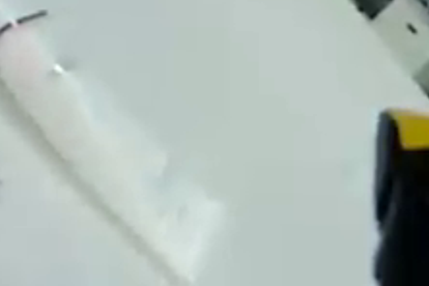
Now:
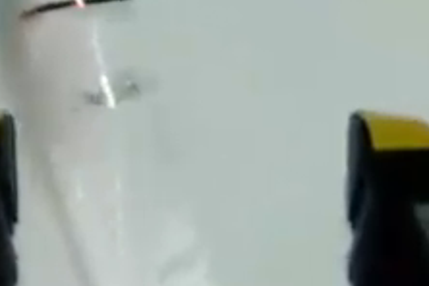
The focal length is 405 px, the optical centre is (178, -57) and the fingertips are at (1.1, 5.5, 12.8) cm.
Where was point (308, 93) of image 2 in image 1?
[226, 56]
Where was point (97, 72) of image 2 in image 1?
[46, 65]
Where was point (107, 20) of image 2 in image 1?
[39, 30]
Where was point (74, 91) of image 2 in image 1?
[37, 83]
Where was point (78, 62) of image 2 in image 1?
[29, 61]
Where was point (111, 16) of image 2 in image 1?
[41, 27]
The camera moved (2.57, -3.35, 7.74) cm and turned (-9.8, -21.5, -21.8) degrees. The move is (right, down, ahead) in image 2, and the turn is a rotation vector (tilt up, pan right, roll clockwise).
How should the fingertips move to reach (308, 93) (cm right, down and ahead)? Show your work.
Match in image 1: (226, 56)
Lens distortion: too large to triangulate
Depth ≈ 23.2 cm
Right of the camera ≈ 8.1 cm
Down from the camera ≈ 9.4 cm
Offset = (right, down, depth) - fingertips = (8.1, 9.4, 23.2) - (1.1, 5.5, 12.8) = (7.0, 3.9, 10.4) cm
If I closed now, would that point be between the fingertips? no
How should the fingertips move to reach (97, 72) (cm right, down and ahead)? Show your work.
Match in image 1: (46, 65)
Lens distortion: large, but it mostly cancels out here
With the camera's turn undone = (46, 65) rotated by (9.8, 21.5, 21.8) degrees = (181, -37)
Parallax in y = -37 - 72 = -109 px
Pixels from centre = -37 - (-57) = 20 px
Depth = (focal length * move down - pixels from centre * move ahead) / parallax = (405 * (-3.35) - 20 * 7.74) / (-109) = (-1356.75 - 154.8) / (-109) = -1511.55 / (-109) = 13.9 cm
Right of the camera ≈ -2.9 cm
Down from the camera ≈ 4.7 cm
Offset = (right, down, depth) - fingertips = (-2.9, 4.7, 13.9) - (1.1, 5.5, 12.8) = (-4.0, -0.8, 1.1) cm
If I closed now, would that point be between the fingertips? maybe
